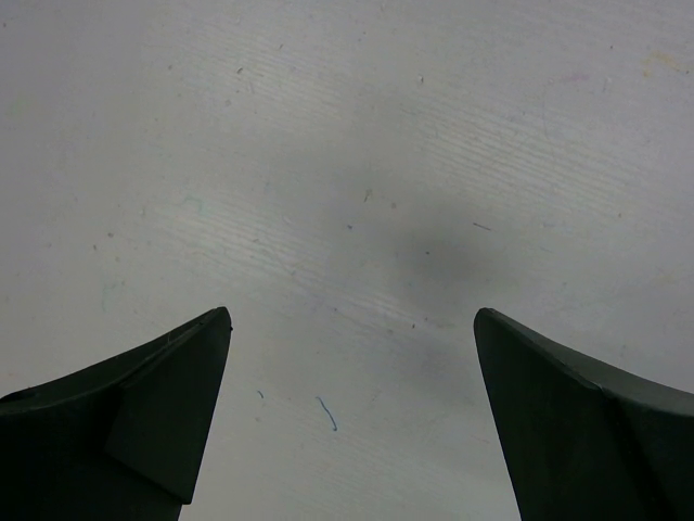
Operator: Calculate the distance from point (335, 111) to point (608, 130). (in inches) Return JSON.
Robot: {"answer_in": 5.4}
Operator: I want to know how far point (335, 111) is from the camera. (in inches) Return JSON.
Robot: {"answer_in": 9.0}
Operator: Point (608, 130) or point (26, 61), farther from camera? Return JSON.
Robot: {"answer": "point (26, 61)"}
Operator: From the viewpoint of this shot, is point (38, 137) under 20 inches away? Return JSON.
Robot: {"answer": true}
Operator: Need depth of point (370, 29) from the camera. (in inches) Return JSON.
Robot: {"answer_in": 8.6}
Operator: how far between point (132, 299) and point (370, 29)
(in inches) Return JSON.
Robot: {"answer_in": 8.6}
